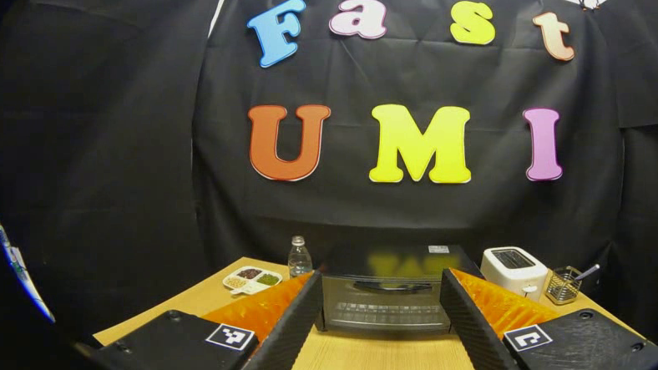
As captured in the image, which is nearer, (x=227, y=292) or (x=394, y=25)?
(x=227, y=292)

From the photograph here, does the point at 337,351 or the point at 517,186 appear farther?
the point at 517,186

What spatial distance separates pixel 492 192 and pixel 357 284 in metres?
0.56

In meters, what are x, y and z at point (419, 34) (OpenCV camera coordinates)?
(0.295, -0.601, 0.761)

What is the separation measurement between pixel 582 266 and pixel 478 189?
1.924ft

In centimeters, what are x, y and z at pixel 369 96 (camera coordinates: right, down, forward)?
(12.3, -32.4, 81.2)

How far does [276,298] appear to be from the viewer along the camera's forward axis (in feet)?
0.39

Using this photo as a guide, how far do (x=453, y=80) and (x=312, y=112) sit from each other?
0.49m

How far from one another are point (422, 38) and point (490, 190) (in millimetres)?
639

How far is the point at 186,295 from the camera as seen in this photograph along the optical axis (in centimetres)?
58.2

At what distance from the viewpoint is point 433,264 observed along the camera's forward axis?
0.46 metres

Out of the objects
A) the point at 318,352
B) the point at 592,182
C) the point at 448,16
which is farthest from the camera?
the point at 448,16

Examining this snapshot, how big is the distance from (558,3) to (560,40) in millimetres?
269

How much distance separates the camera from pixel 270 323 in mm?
95

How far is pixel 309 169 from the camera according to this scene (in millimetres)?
860

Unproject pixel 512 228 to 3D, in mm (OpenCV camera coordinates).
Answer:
(574, 177, 701)

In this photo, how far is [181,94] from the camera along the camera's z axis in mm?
844

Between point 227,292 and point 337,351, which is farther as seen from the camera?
point 227,292

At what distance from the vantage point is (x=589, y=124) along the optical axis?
22.76 inches

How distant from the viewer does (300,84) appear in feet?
2.83

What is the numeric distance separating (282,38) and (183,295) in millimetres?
1019

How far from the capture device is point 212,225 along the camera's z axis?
97.7 centimetres

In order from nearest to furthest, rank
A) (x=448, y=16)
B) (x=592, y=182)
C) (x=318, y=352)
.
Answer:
(x=318, y=352)
(x=592, y=182)
(x=448, y=16)
